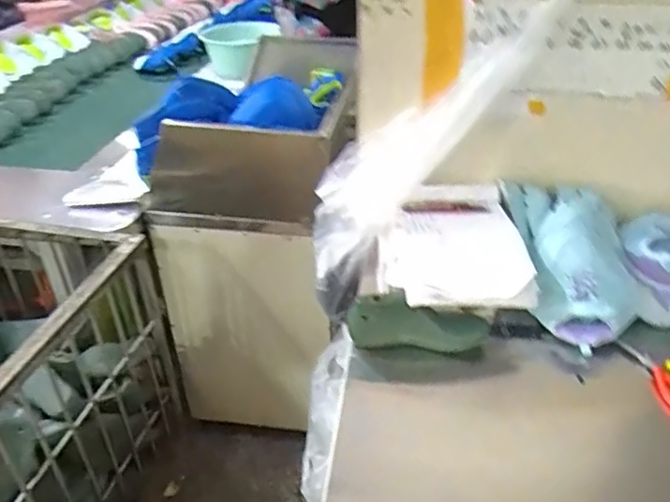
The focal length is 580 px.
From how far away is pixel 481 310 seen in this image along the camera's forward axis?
0.87m

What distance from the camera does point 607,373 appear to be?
125.3cm

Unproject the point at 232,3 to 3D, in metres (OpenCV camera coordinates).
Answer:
(-0.400, -0.974, 2.299)

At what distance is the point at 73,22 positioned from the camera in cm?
248.6

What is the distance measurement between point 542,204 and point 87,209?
0.95 m

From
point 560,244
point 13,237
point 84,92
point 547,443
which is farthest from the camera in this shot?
point 84,92

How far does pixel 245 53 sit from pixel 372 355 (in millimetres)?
1392

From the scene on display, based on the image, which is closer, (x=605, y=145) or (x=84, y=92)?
(x=605, y=145)

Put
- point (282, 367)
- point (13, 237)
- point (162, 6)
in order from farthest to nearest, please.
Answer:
point (162, 6) > point (282, 367) > point (13, 237)

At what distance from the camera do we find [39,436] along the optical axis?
0.95 meters

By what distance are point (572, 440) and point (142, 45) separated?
76.86 inches

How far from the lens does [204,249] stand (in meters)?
1.29

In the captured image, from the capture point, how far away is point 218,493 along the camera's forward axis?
1.49 meters

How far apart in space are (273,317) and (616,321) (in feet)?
2.76

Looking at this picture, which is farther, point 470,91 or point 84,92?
point 84,92

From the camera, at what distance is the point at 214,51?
1924 millimetres

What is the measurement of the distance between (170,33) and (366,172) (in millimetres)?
1510

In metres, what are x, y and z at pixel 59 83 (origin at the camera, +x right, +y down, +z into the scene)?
(-0.922, -0.561, 1.992)

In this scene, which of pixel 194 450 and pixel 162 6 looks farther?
pixel 162 6

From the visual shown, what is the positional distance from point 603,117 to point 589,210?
0.531ft

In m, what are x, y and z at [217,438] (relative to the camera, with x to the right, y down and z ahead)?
(-0.319, 0.514, 1.604)

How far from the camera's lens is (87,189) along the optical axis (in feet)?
4.34

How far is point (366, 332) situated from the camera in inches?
32.71
